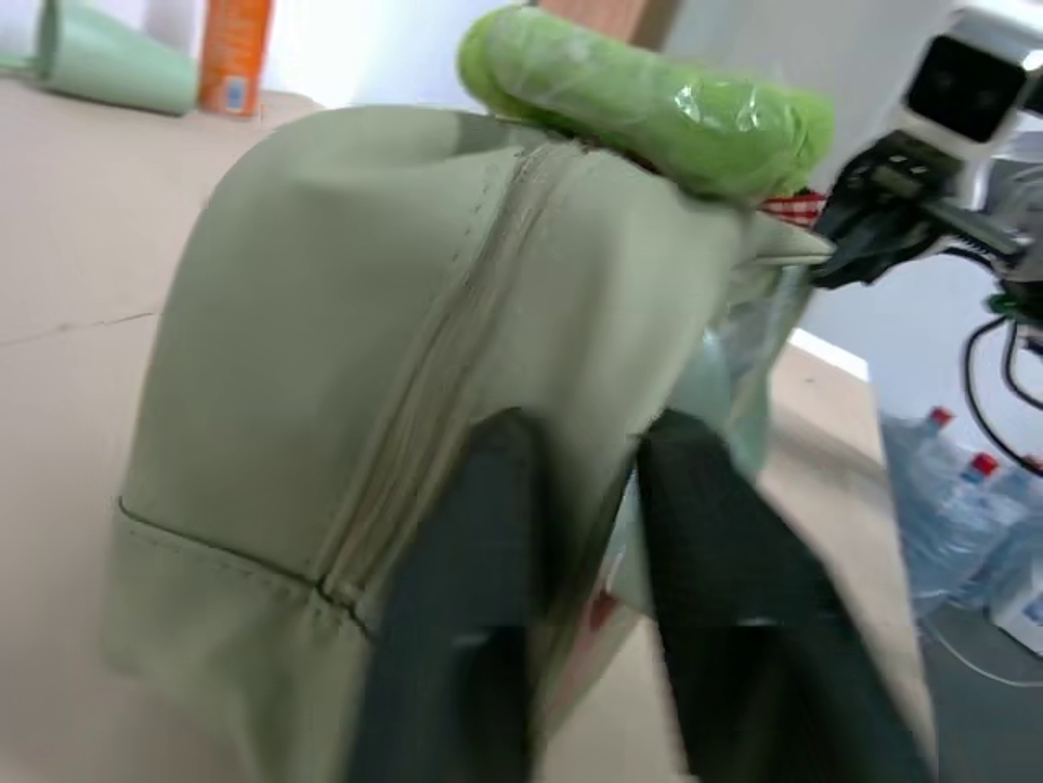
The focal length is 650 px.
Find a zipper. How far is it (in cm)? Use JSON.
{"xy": [421, 439], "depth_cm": 10.3}
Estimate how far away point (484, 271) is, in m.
0.100
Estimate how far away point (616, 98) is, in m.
0.107
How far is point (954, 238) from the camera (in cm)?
28.3
